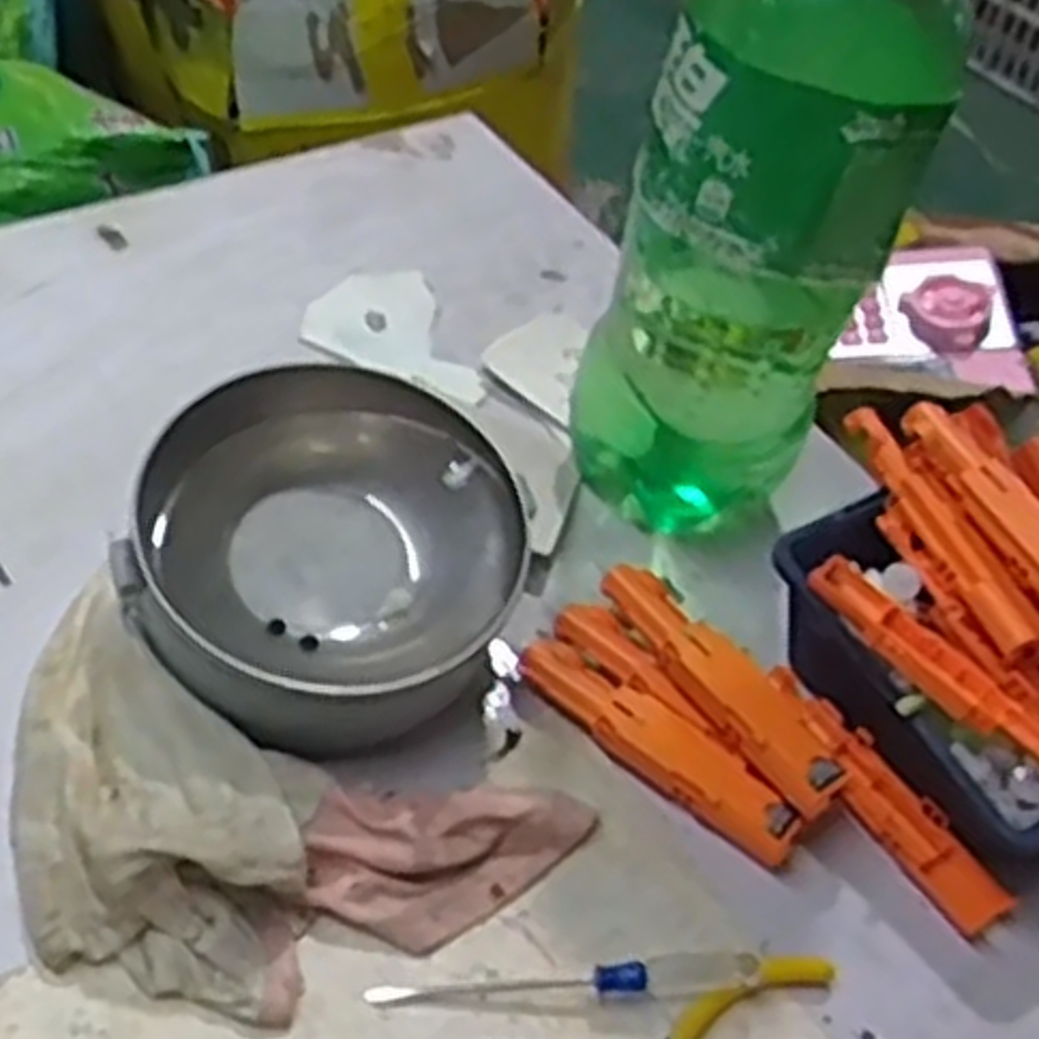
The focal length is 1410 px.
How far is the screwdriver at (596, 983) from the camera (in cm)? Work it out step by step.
Opposite edges: (363, 1000), (757, 968)
True span parallel to the image plane: about 13.1 cm
Span in pixels = sqrt((757 - 363)^2 + (1000 - 968)^2) = 395 px
Distance = focal length * true span / span in pixels = 1410 * 13.1 / 395 = 46.8 cm
